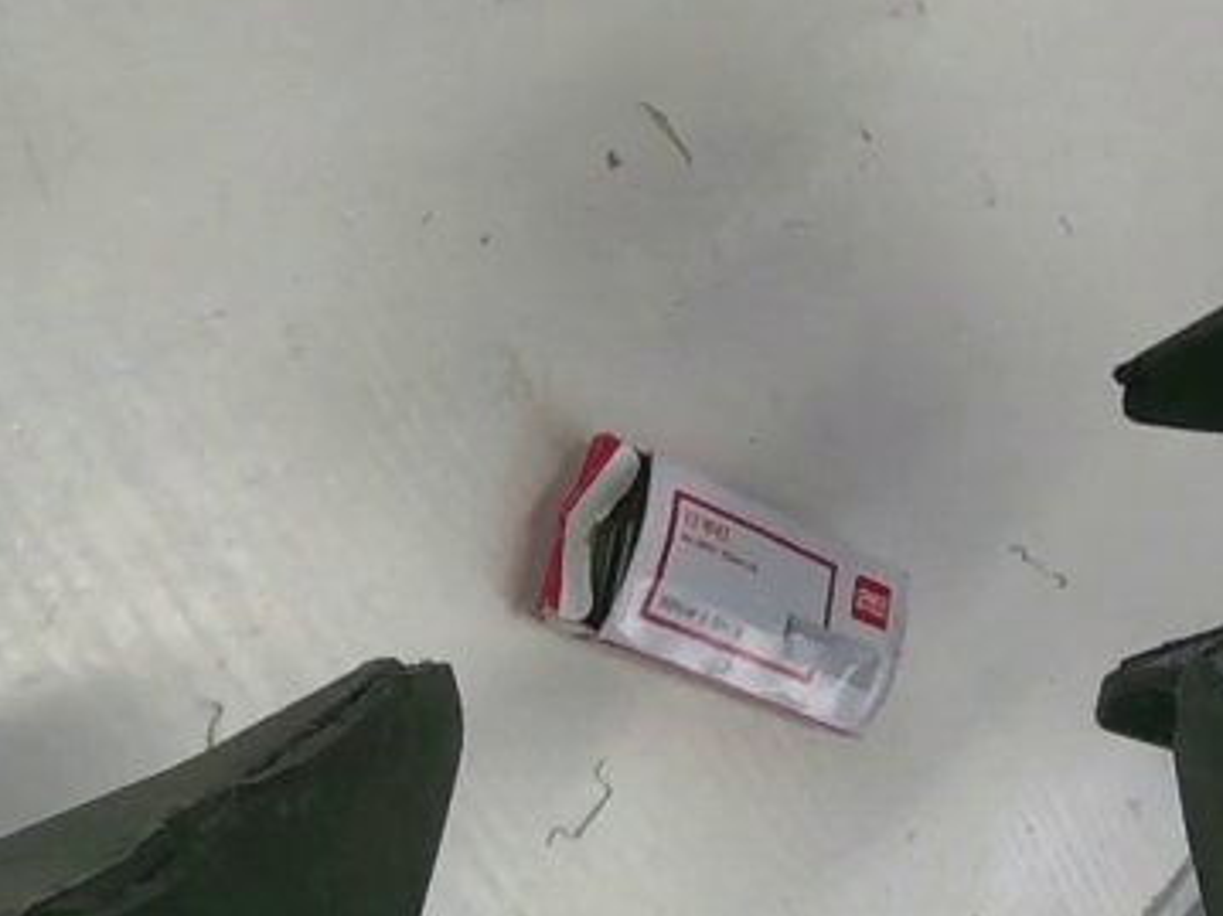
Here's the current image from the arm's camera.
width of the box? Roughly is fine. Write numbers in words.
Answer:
thirty-five millimetres
